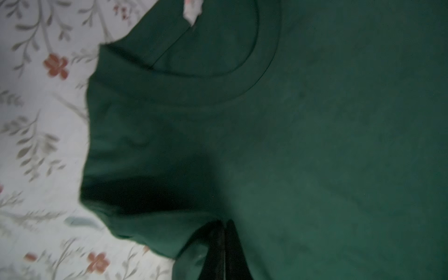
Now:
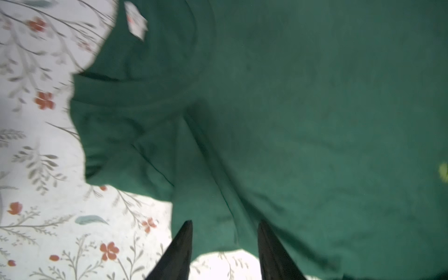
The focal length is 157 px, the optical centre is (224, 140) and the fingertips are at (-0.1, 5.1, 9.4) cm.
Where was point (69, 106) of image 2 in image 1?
[86, 83]
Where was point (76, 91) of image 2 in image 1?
[98, 67]
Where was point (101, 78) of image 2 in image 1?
[133, 59]
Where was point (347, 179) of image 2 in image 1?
[365, 242]
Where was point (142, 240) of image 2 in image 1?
[138, 258]
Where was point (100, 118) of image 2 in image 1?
[121, 111]
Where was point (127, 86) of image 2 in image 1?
[162, 79]
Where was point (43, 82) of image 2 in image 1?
[61, 43]
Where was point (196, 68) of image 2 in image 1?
[246, 79]
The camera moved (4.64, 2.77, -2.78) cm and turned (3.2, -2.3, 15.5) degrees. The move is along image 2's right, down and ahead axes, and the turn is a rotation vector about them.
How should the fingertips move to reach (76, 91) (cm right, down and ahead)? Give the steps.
Match in image 1: (98, 67)
Lens distortion: small
With the camera's turn undone = (98, 67) rotated by (-3.2, 2.3, -15.5) degrees = (97, 113)
Parallax in y = 113 − 91 = 22 px
Pixels from centre = 113 − 140 = -27 px
Depth = (focal length × move down − pixels from centre × move ahead) / parallax = (157 × 2.77 − (-27) × (-2.78)) / 22 = (434.89 − 75.06) / 22 = 359.83 / 22 = 16.4 cm
Right of the camera ≈ -15.5 cm
Down from the camera ≈ -4.7 cm
Offset = (right, down, depth) − fingertips = (-15.5, -4.7, 16.4) − (-0.1, 5.1, 9.4) = (-15.4, -9.8, 7.0) cm
Between the fingers? no
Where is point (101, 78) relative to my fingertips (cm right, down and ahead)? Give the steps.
Match in image 1: (133, 59)
Lens distortion: small
With the camera's turn undone = (133, 59) rotated by (-3.2, 2.3, -15.5) degrees = (127, 96)
Parallax in x = 127 − 101 = 26 px
Pixels from centre = 127 − 224 = -97 px
Depth = (focal length × move right − pixels from centre × move ahead) / parallax = (157 × 4.64 − (-97) × (-2.78)) / 26 = (728.48 − 269.66) / 26 = 458.82 / 26 = 17.6 cm
Right of the camera ≈ -13.8 cm
Down from the camera ≈ -6.5 cm
Offset = (right, down, depth) − fingertips = (-13.8, -6.5, 17.6) − (-0.1, 5.1, 9.4) = (-13.7, -11.6, 8.2) cm
Between the fingers? no
